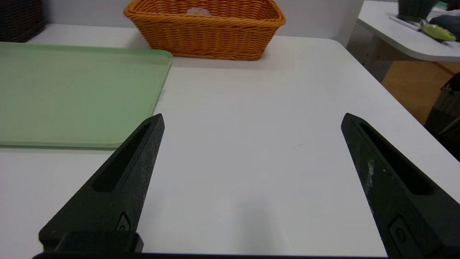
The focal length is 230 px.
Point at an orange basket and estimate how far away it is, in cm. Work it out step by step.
Pixel: (230, 35)
Edges: (139, 30), (276, 30)
Apparent span = 276 - 139 = 137 px
Actual span ≈ 25.3 cm
Depth = focal length × actual span / apparent span = 230 × 25.3 / 137 = 42.5 cm
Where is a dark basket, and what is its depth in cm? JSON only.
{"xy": [21, 12], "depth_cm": 47.4}
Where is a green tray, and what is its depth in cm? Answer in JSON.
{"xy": [80, 92], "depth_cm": 35.5}
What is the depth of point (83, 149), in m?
0.271
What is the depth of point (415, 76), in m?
2.170
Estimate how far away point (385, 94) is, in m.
0.418
